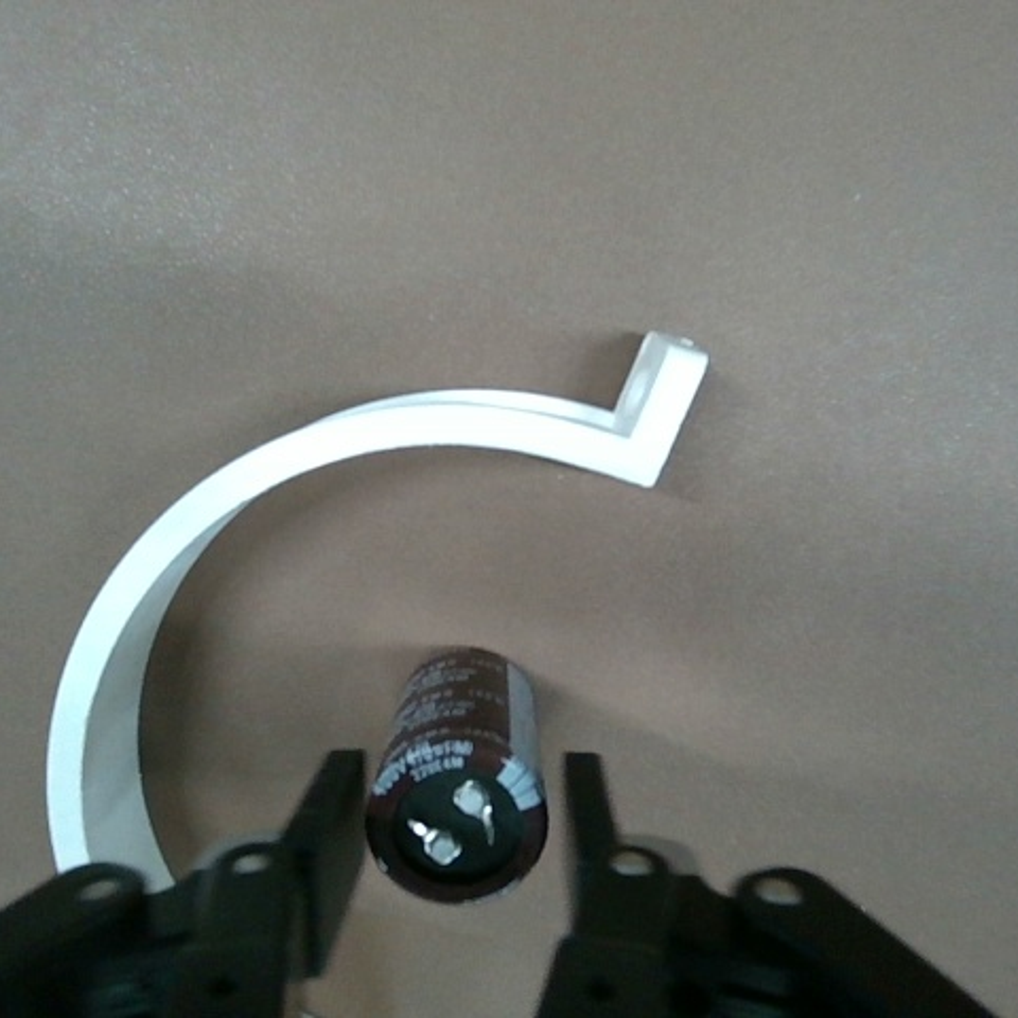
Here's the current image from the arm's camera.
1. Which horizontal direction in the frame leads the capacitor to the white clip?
left
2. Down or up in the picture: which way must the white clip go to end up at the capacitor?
down
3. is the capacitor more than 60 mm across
No
